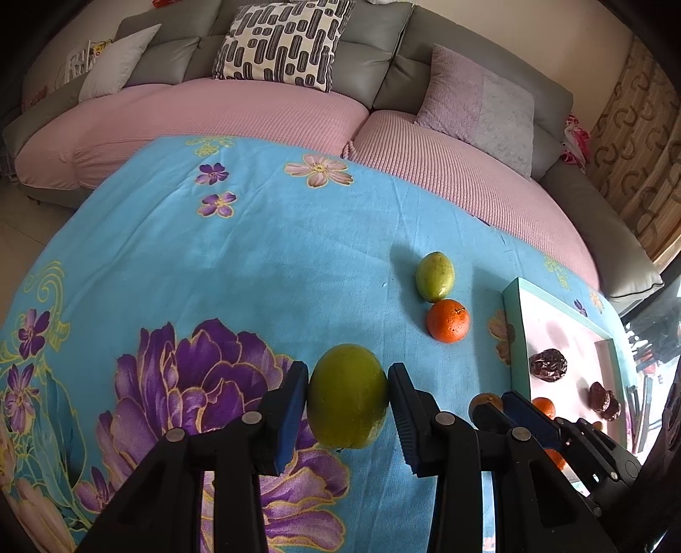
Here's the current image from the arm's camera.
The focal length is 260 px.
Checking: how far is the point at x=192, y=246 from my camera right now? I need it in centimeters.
About 19.8 cm from the camera.
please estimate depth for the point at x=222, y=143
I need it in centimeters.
Maybe 28.9 cm.
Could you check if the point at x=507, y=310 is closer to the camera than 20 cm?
no
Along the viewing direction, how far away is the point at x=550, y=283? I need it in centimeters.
Maybe 32.6 cm.
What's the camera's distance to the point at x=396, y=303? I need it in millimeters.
Roughly 225 mm from the viewpoint.
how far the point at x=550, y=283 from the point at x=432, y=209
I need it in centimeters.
Looks like 23.4 cm.
